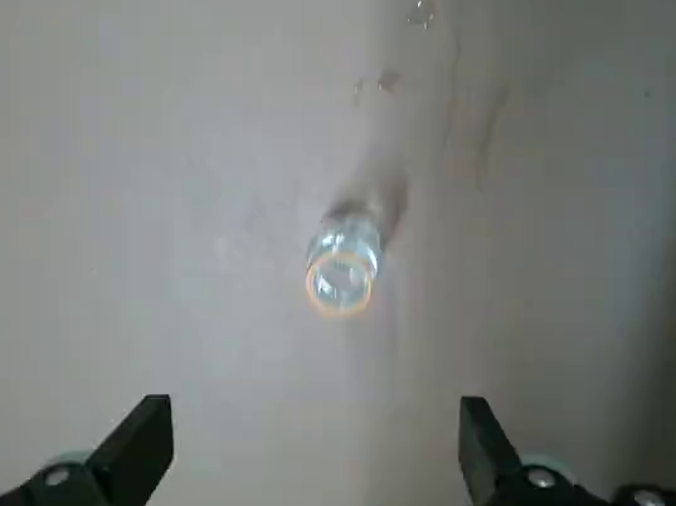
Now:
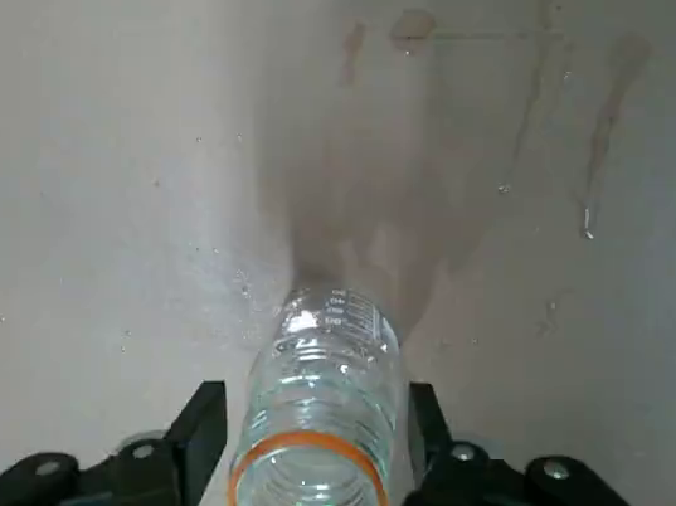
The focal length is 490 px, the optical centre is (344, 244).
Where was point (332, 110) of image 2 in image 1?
[347, 119]
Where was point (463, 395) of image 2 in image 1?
[418, 276]
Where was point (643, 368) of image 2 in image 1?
[516, 259]
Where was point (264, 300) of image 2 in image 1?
[309, 221]
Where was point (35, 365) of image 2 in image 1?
[178, 260]
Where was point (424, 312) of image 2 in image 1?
[396, 228]
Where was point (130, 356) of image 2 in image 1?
[233, 254]
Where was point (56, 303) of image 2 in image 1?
[193, 224]
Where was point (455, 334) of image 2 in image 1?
[412, 240]
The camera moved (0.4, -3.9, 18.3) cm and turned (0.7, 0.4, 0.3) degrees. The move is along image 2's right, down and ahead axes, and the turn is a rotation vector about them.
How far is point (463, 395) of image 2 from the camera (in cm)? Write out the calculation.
Same point in image 1: (418, 276)
Lens distortion: small
Corrected for the turn = (418, 276) rotated by (-0.7, -0.4, -0.3) degrees = (415, 282)
Parallax in y = 282 - 395 = -113 px
Pixels from centre = 282 - 244 = 38 px
Depth = (focal length * move down - pixels from centre * move ahead) / parallax = (490 * (-3.9) - 38 * 18.3) / (-113) = (-1911 - 695.4) / (-113) = -2606.4 / (-113) = 23.1 cm
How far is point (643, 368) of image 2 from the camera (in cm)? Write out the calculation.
Same point in image 1: (516, 259)
Lens distortion: small
Corrected for the turn = (516, 259) rotated by (-0.7, -0.4, -0.3) degrees = (512, 264)
Parallax in x = 512 - 643 = -131 px
Pixels from centre = 512 - 344 = 168 px
Depth = (focal length * move right - pixels from centre * move ahead) / parallax = (490 * 0.4 - 168 * 18.3) / (-131) = (196 - 3074.4) / (-131) = -2878.4 / (-131) = 22.0 cm
